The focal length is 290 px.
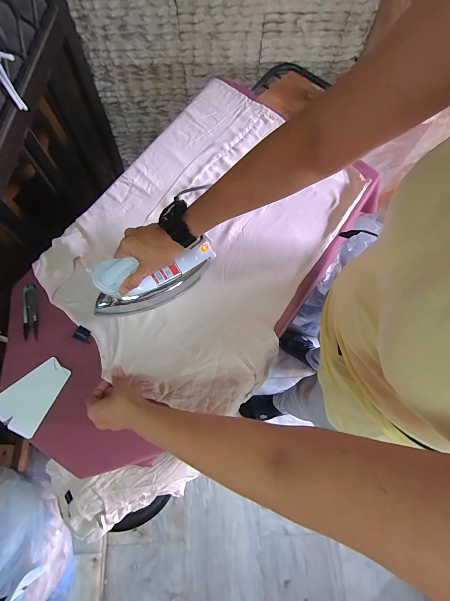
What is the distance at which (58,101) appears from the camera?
0.77 metres

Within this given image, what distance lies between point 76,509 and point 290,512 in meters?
0.71

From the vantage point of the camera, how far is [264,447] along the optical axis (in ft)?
0.95

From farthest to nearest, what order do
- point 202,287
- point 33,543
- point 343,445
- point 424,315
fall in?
point 33,543
point 202,287
point 343,445
point 424,315

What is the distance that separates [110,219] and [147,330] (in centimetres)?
24.5

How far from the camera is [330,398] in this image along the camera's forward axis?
470 millimetres

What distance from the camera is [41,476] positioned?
1.07 meters

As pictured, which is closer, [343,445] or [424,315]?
[424,315]

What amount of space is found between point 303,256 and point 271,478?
1.447 feet

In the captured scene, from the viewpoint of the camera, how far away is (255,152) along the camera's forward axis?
0.36m

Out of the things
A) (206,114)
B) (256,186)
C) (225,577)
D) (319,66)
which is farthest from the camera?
(225,577)

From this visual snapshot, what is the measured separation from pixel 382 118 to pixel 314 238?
359 mm

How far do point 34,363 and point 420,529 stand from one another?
56.2cm

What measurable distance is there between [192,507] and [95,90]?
4.734ft

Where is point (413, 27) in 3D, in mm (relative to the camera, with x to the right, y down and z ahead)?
(142, -204, 216)

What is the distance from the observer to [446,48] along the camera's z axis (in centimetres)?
20.2

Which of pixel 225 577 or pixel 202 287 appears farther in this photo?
pixel 225 577

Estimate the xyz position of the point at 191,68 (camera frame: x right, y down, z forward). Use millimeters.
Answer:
(-91, -618, 770)

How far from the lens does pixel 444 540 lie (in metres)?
0.15

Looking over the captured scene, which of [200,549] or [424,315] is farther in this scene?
[200,549]

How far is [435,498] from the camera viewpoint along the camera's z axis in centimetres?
16.8

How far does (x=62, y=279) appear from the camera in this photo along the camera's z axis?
54.3cm

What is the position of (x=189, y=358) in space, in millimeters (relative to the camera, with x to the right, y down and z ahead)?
(-64, 106, 527)
